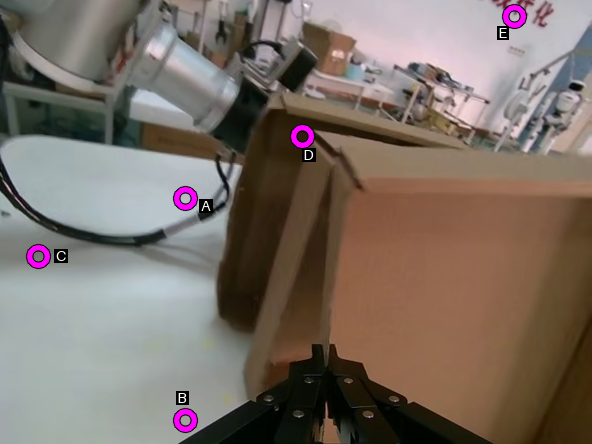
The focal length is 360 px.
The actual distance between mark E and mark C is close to 632.6 cm.
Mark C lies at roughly 39.8 cm from the camera.
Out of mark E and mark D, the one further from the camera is mark E.
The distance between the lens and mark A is 58.6 cm.
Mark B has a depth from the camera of 30.4 cm.
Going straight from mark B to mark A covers 36.1 cm.
